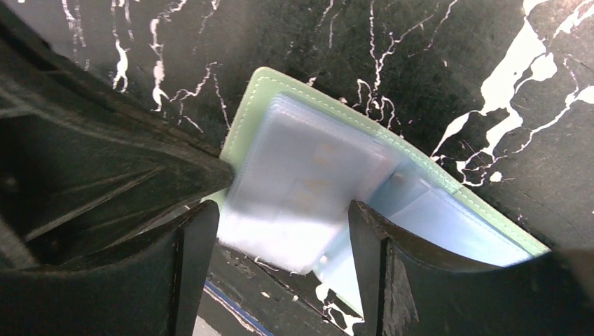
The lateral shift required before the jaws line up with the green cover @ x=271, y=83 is 0.1 inches to the left.
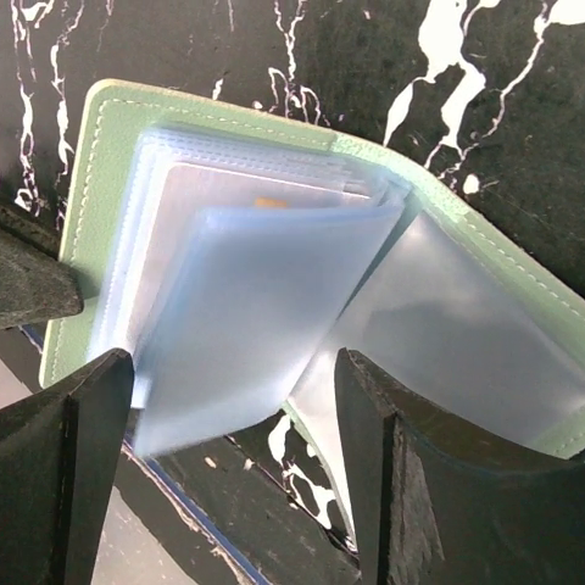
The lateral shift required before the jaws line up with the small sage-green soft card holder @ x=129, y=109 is 0.7 inches to the left.
